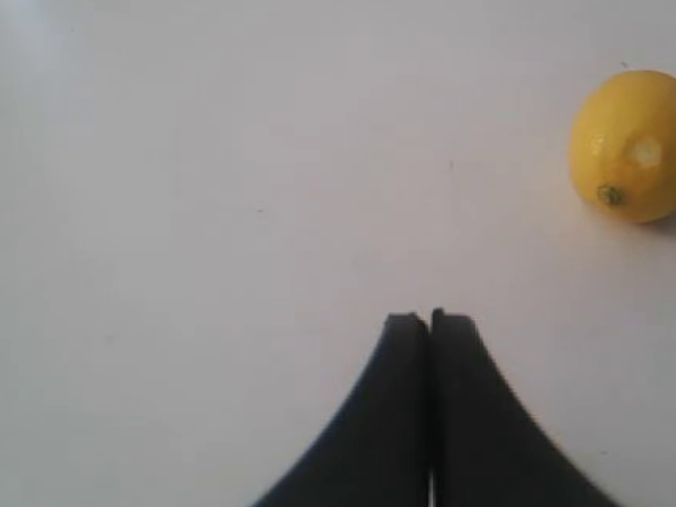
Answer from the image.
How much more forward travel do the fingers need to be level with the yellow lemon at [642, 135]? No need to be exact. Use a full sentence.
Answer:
Depth-wise, along the approach, the yellow lemon at [642, 135] lies in front of the fingers by 17 cm.
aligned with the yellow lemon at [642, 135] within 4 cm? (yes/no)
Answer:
no
